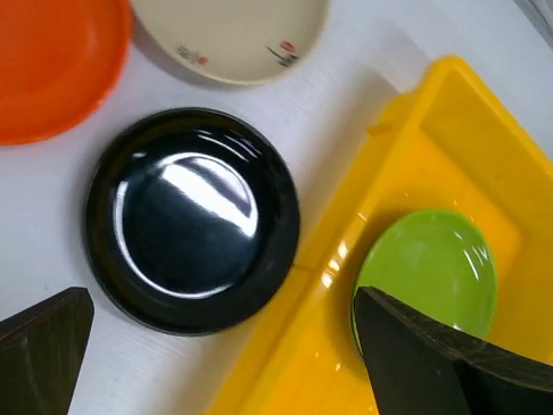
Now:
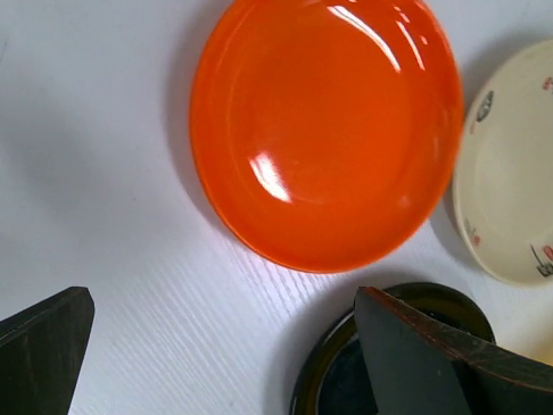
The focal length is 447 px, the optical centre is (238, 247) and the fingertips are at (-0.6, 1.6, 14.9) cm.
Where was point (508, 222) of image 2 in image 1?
[229, 34]
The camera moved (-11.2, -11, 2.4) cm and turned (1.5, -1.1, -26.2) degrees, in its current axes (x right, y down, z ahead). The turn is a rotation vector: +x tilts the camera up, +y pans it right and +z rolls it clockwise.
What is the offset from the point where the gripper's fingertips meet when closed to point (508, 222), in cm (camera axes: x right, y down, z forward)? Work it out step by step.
Same point in image 1: (229, 34)
Lens distortion: small
Without the rotation = (229, 34) rotated by (-1.5, 1.1, 26.2) degrees = (329, 67)
Disparity in x = 329 - 508 = -179 px
Pixels from centre = 329 - 238 = 91 px
Depth = (focal length * move right - pixels from centre * move ahead) / disparity = (447 * (-11.2) - 91 * 2.4) / (-179) = (-5006.4 - 218.4) / (-179) = -5224.8 / (-179) = 29.2 cm
Right of the camera: about 17.8 cm
Down from the camera: about -1.7 cm
Offset = (right, down, depth) - fingertips = (17.8, -1.7, 29.2) - (-0.6, 1.6, 14.9) = (18.4, -3.3, 14.3) cm
Is that point where the fingertips would close? no
